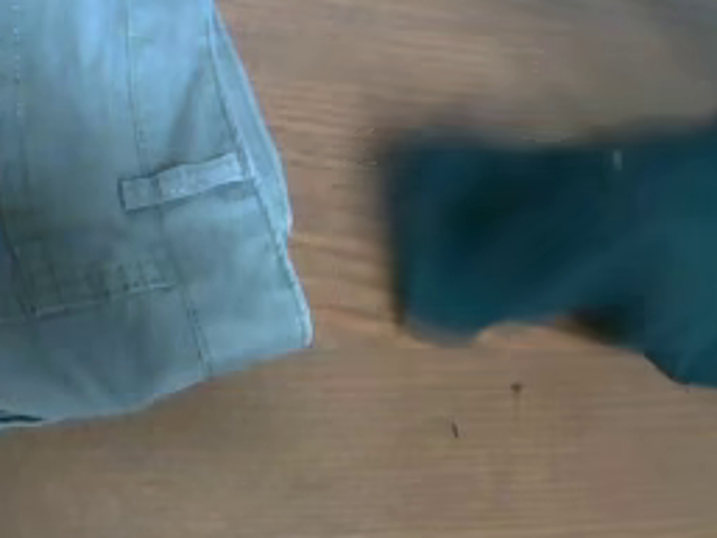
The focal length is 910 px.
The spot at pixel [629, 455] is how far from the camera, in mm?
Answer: 410 mm from the camera.
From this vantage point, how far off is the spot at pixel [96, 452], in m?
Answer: The camera is 0.319 m from the spot at pixel [96, 452].
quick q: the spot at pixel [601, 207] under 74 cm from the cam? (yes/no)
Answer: yes
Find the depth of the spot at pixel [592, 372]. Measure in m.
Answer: I'd say 0.422 m.
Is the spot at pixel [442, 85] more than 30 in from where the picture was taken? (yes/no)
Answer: no
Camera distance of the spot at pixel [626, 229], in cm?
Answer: Somewhere near 44.5 cm.
